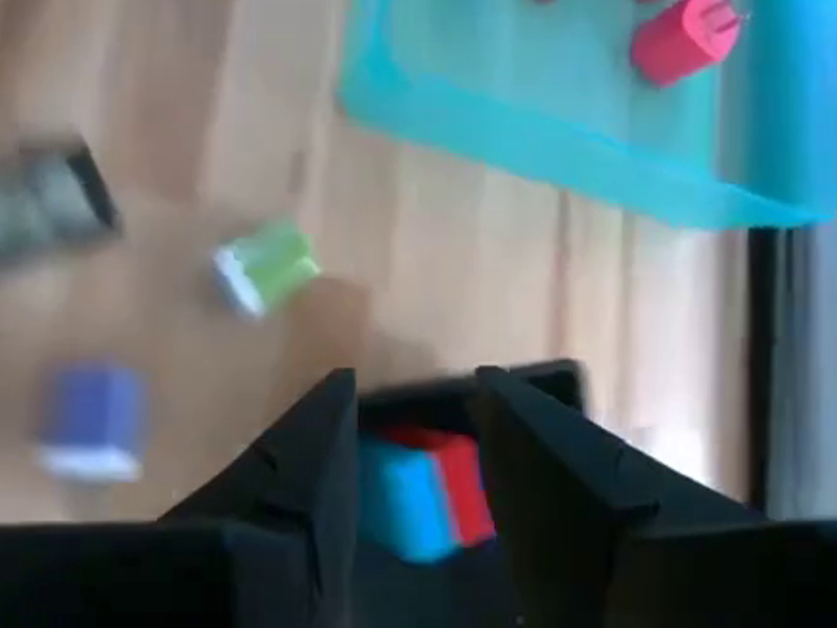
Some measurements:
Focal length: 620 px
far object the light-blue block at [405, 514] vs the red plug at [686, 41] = red plug
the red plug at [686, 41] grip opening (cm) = 3.6
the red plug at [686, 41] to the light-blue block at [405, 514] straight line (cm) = 28.7
